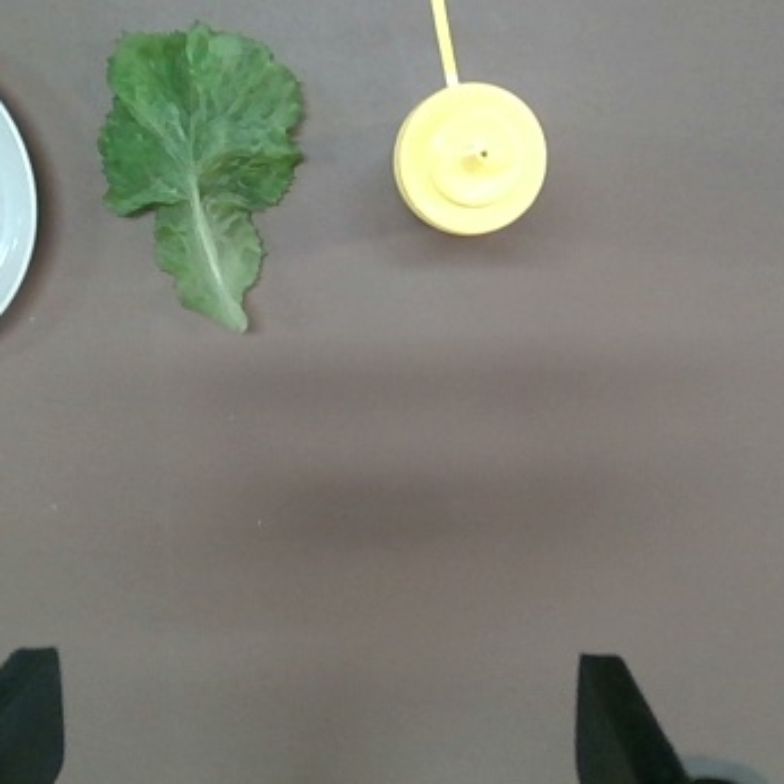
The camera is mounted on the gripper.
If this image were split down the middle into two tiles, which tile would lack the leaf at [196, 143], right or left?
right

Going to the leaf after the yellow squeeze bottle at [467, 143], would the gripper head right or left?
left

